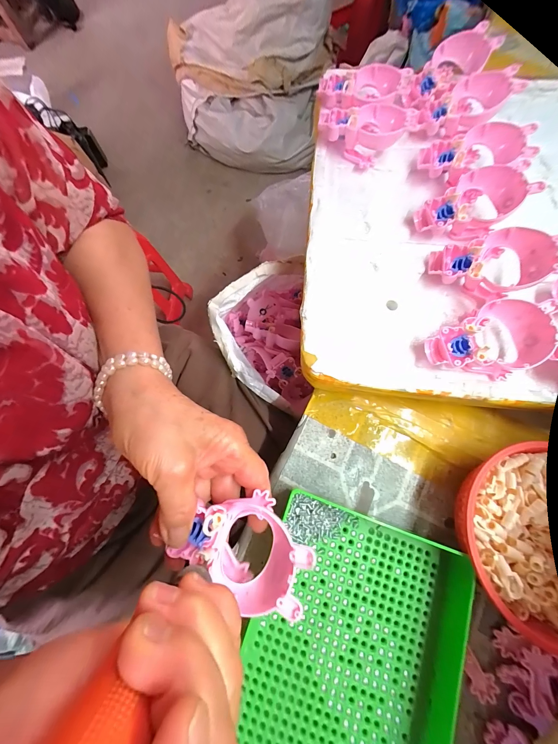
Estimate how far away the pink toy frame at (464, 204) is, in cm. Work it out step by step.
Opposite edges: (416, 233), (508, 166)
Actual span ≈ 11.4 cm
Apparent span = √((508 − 416)² + (233 − 166)²) = 114 px
Focal length ≈ 280 px
Depth = focal length × actual span / apparent span = 280 × 11.4 / 114 = 28.0 cm
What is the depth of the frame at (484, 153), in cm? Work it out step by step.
Opposite edges: (418, 170), (536, 147)
Actual span ≈ 12.9 cm
Apparent span = √((536 − 418)² + (170 − 147)²) = 120 px
Depth = focal length × actual span / apparent span = 280 × 12.9 / 120 = 30.1 cm
